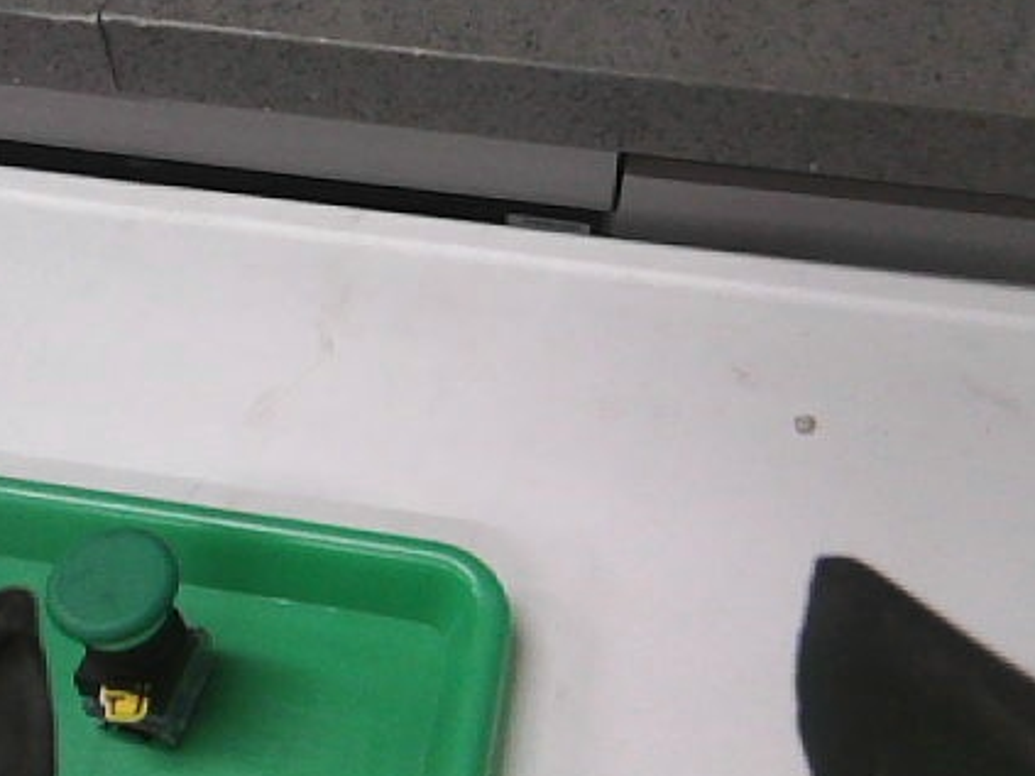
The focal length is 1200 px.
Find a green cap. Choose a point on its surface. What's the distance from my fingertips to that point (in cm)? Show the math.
Where the fingertips would meet: pixel (441, 664), depth ≈ 11.7 cm
Green cap: pixel (116, 583), depth ≈ 35.3 cm
Ahead = object depth - fingertip depth = 35.3 - 11.7 = 23.6 cm
Right of the fingertips ≈ -8.9 cm
Down from the fingertips ≈ 4.1 cm
Total distance = √(ahead² + right² + down²) = √(23.6² + (-8.9)² + 4.1²) = 25.6 cm
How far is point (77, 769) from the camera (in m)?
0.396
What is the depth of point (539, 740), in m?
0.400
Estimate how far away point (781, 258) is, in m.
0.545
